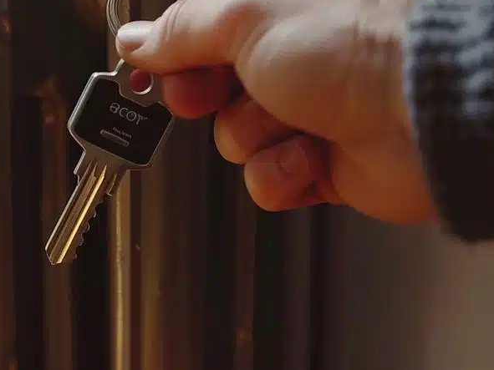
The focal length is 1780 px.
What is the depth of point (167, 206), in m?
0.62
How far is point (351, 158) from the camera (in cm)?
50.3
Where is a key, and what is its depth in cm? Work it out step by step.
Location: (106, 147)
Edges: (56, 264), (133, 67)
Size in pixels = √((133 - 56)² + (264 - 67)²) = 212 px
Real size ≈ 6.4 cm
Depth = focal length × real size / size in pixels = 1780 × 6.4 / 212 = 53.7 cm
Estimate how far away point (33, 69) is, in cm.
64.4
